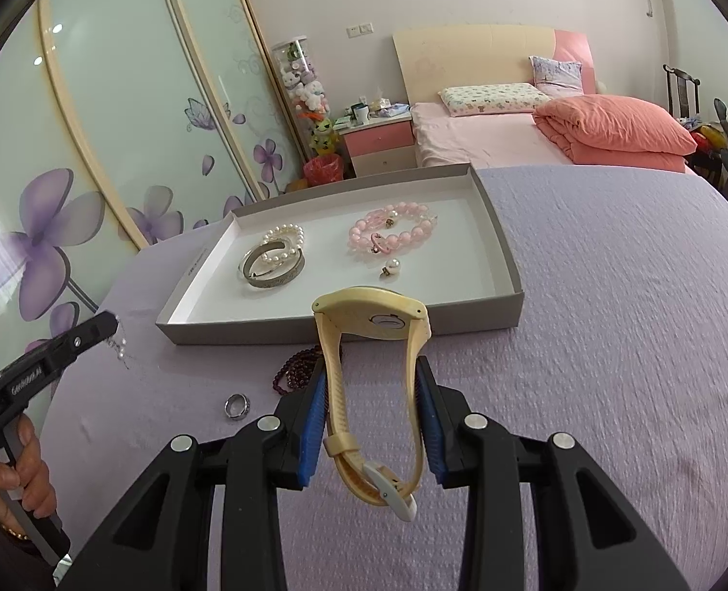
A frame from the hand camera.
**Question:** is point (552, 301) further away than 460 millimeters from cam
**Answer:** nope

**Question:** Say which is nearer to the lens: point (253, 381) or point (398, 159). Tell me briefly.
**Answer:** Should be point (253, 381).

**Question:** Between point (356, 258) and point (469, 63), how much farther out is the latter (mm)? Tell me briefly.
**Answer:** Close to 1167 millimeters.

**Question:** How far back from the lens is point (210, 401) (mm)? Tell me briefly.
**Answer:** It's 212 millimeters away.

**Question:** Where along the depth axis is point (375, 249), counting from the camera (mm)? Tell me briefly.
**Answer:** The camera is 270 millimeters from point (375, 249).

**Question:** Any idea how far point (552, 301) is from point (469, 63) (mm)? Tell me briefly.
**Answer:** Approximately 2076 millimeters.

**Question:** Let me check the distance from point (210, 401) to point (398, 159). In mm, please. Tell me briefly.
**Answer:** Roughly 1894 millimeters in a straight line.

